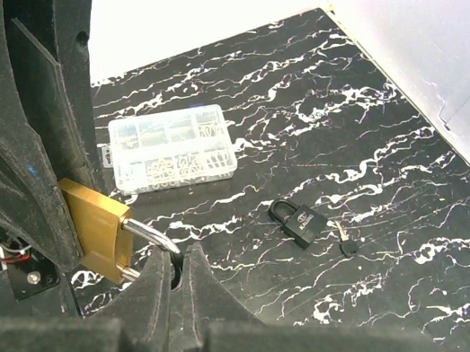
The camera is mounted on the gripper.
1. At what distance from the camera does the key at (348, 246) appear?
A: 614 millimeters B: 1020 millimeters C: 1696 millimeters D: 2819 millimeters
A
2. The length of the black padlock is what?
A: 184 millimeters B: 85 millimeters
B
3. If I'm looking through this camera, how far away is the black padlock?
A: 1092 millimeters B: 604 millimeters
B
